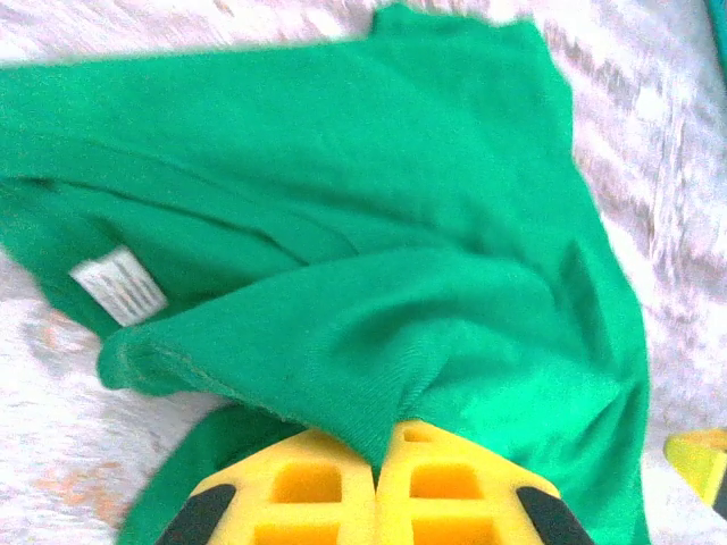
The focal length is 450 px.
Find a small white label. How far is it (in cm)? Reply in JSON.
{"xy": [115, 278], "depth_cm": 17.5}
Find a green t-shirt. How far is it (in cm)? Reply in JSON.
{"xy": [359, 218], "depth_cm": 22.4}
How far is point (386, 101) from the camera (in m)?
0.246
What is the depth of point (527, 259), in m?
0.266
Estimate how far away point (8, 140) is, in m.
0.173
